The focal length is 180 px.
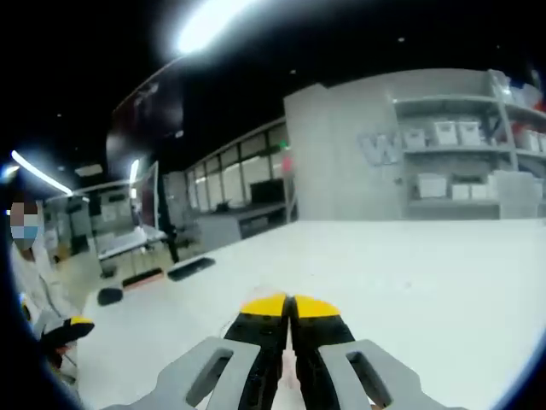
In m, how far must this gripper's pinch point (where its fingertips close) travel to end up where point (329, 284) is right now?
0.285

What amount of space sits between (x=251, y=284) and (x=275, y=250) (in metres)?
0.252

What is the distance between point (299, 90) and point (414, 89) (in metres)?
1.850

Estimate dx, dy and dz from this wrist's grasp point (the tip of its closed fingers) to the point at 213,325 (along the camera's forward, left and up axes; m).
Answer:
(0.134, 0.140, -0.150)

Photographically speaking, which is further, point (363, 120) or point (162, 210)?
point (363, 120)

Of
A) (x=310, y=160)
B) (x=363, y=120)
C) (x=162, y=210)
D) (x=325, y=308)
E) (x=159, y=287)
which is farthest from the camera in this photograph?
(x=310, y=160)

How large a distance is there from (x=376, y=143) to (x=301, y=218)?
161.9cm

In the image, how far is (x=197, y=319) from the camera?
0.275 meters

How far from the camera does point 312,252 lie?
59.6 centimetres

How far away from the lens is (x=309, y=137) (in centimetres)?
258.8

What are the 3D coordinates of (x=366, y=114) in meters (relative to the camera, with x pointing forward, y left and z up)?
(2.126, -1.169, 1.410)

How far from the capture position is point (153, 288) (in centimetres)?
39.1

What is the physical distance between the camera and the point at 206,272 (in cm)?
51.4

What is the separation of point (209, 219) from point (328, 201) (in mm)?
1774

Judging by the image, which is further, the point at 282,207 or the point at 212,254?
the point at 282,207

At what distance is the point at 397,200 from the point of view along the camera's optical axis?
212.6cm

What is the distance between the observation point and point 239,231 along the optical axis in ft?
7.174

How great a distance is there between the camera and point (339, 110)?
231.8 centimetres

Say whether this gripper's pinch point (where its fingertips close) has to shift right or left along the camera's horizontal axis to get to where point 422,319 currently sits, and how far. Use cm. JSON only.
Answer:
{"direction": "right", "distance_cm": 20.9}

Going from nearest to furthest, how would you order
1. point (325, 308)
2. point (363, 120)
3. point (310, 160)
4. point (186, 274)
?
point (325, 308), point (186, 274), point (363, 120), point (310, 160)

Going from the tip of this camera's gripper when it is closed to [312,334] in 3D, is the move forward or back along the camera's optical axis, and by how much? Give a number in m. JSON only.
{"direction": "back", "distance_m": 0.060}

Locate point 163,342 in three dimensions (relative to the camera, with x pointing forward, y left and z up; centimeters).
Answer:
(19.6, 20.8, -22.2)

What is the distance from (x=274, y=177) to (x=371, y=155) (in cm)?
219.0

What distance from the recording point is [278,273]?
18.50 inches

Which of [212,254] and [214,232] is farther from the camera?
[214,232]

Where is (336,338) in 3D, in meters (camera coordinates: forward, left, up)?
(0.063, -0.023, -0.056)

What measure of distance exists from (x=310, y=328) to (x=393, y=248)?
546 mm
